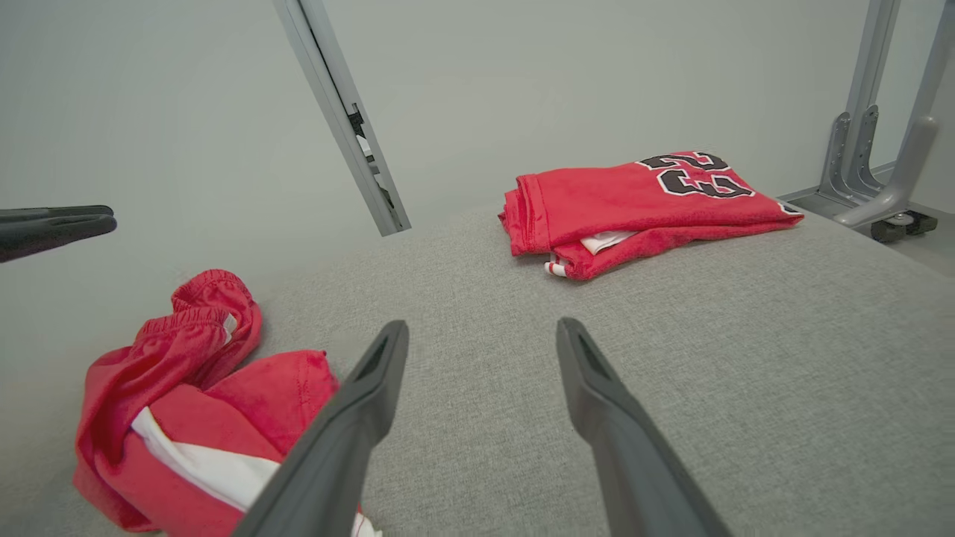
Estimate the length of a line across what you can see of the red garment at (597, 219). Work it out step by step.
Real size ≈ 21.1 cm
Opposite edges: (510, 235), (754, 191)
Size in the image = √((754 − 510)² + (235 − 191)²) = 248 px
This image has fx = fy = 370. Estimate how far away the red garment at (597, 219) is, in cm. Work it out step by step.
Depth = focal length × real size / size in the image = 370 × 21.1 / 248 = 31.5 cm
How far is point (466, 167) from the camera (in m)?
0.735
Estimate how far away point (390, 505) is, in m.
0.182
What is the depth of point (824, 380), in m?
0.176
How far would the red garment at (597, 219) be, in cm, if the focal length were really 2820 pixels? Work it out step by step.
Depth = focal length × real size / size in the image = 2820 × 21.1 / 248 = 239.9 cm
